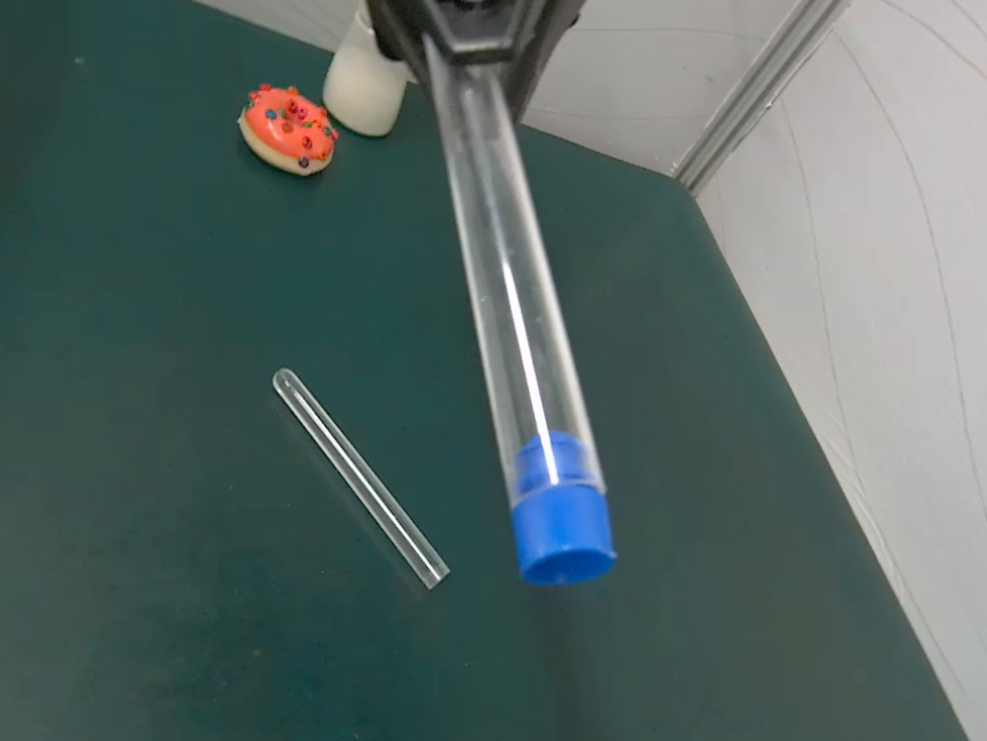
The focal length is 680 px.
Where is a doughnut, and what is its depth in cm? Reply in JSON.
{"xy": [284, 122], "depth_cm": 52.8}
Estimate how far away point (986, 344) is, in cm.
56.8
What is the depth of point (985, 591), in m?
0.554
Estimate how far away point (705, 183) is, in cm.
86.9
